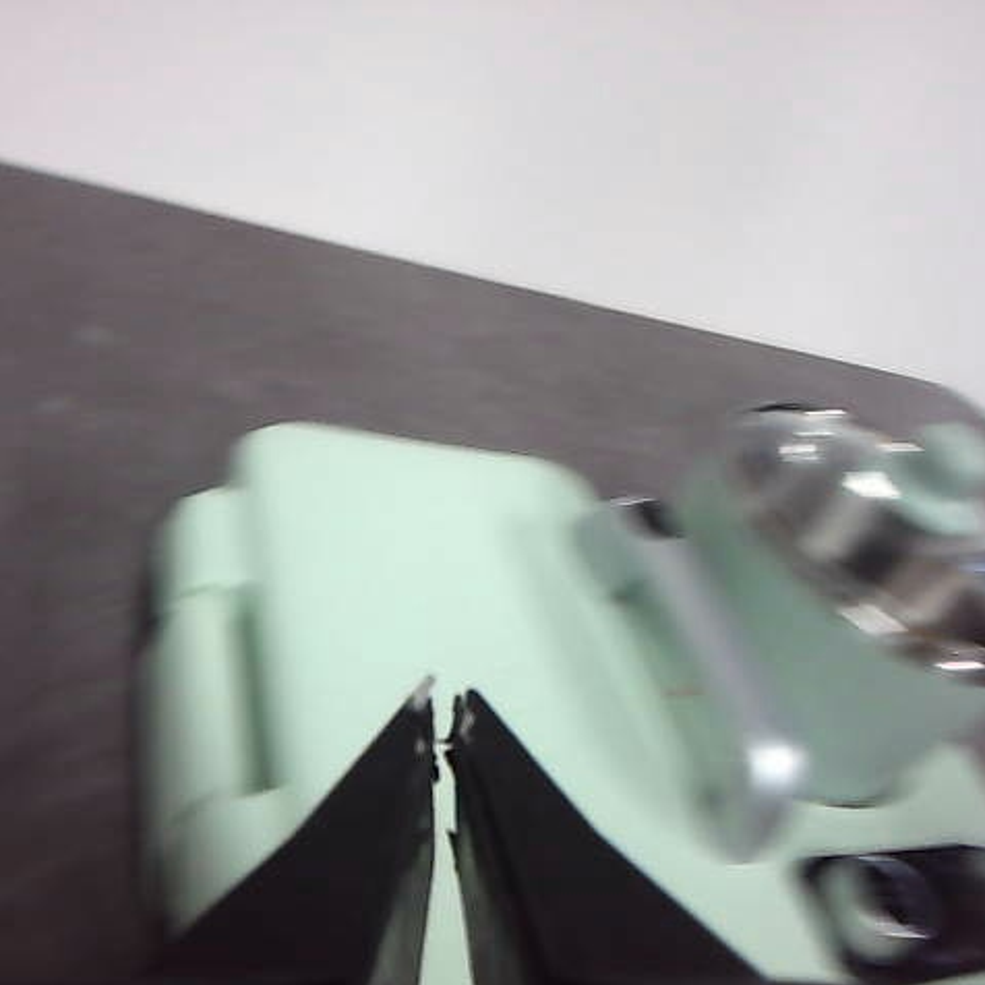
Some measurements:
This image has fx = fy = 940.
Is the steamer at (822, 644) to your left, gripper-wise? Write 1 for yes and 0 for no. 0
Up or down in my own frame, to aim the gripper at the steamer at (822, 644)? down
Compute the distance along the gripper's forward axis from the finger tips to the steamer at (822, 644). 20 centimeters
